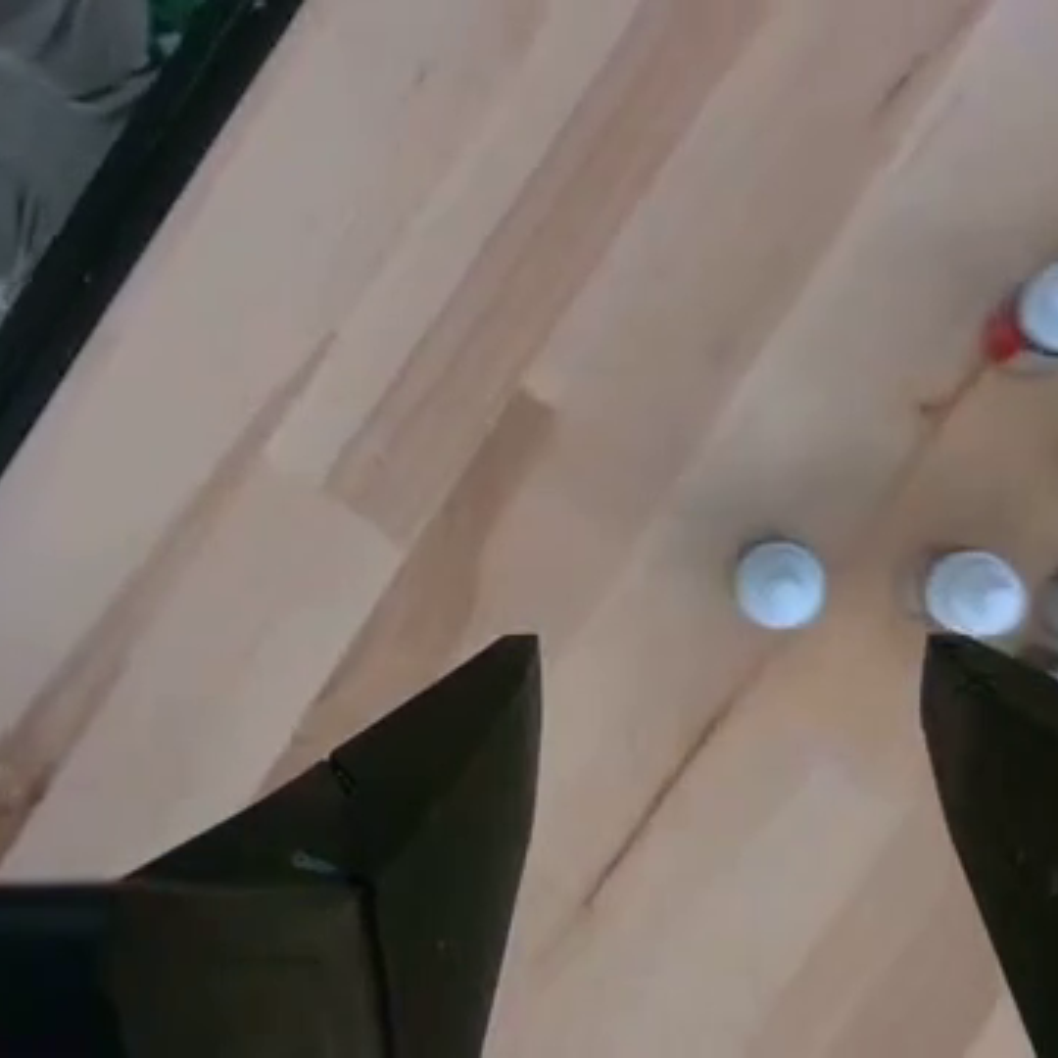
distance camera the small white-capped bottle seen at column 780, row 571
0.19 m.
